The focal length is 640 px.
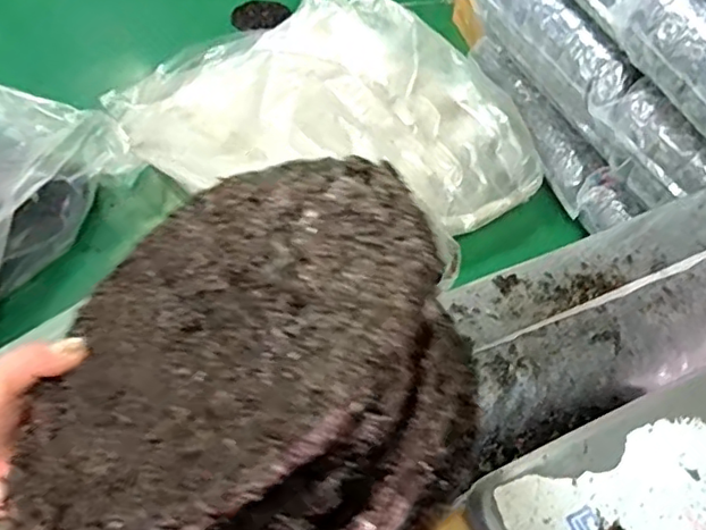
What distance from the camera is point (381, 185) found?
30.5 centimetres

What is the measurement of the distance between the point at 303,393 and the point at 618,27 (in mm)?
1246

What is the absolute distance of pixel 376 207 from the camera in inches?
11.61

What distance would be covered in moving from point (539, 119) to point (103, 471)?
1.672m

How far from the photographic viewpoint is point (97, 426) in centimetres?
28.2

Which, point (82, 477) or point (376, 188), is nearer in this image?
point (82, 477)

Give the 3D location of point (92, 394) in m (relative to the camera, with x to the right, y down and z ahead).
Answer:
(-0.114, 0.058, 0.302)

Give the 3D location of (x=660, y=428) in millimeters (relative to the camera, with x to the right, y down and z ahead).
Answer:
(183, 97, 355)

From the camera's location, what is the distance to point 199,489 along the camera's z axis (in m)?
0.218

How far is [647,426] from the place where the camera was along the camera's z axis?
357 mm

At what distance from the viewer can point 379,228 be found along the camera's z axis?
0.281 metres

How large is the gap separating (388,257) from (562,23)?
4.501 ft

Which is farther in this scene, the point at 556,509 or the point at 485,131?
the point at 485,131

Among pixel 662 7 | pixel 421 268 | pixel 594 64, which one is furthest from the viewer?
pixel 594 64

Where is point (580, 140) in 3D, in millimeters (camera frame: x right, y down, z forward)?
(585, -321, 1620)

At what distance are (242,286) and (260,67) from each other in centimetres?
156.0

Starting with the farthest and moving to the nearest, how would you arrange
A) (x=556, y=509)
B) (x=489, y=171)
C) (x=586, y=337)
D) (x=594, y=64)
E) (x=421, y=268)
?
(x=489, y=171) > (x=594, y=64) > (x=586, y=337) > (x=556, y=509) > (x=421, y=268)

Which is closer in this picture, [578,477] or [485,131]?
[578,477]

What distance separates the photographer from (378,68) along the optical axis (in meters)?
1.871

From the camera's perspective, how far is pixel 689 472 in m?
0.336

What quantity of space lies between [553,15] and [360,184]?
1.338 meters

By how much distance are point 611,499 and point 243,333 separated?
0.221 metres

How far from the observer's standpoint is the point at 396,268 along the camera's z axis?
254 mm
